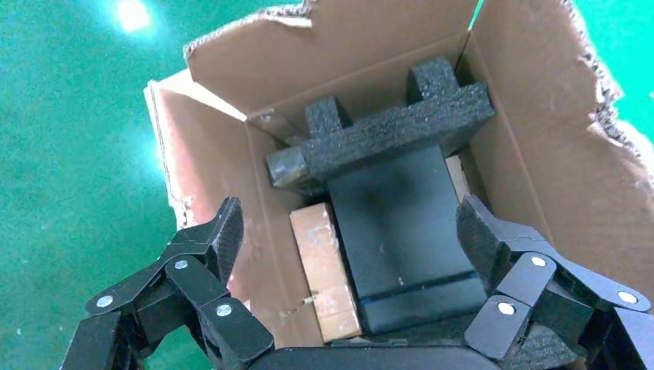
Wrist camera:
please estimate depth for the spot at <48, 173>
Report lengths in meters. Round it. About 0.52 meters
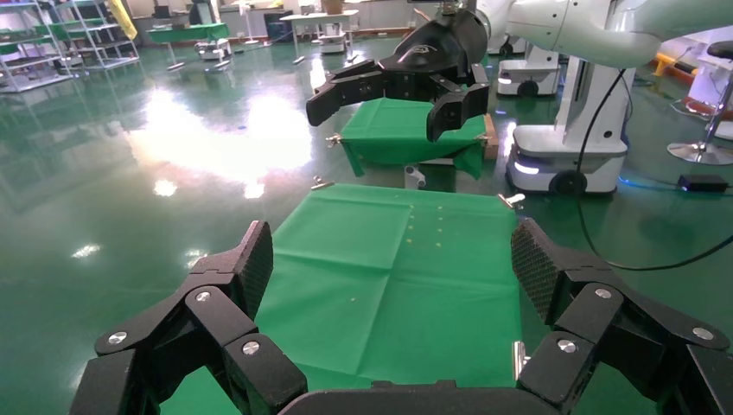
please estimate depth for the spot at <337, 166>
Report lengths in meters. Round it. About 2.99 meters
